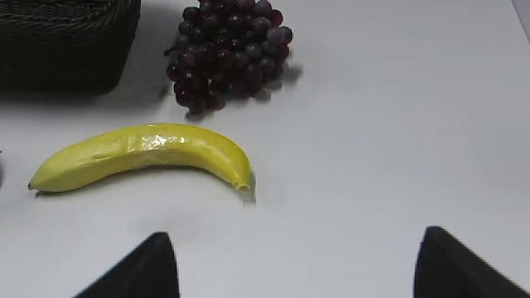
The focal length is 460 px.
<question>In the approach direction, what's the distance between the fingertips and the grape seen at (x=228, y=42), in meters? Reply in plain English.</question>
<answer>Looking down the gripper's axis, the fingertips are behind the grape seen at (x=228, y=42) by 0.405 meters.</answer>
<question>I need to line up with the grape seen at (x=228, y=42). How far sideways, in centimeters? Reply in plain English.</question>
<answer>In the left-right direction, the grape seen at (x=228, y=42) is displaced from the claw by 6.8 centimeters left.</answer>
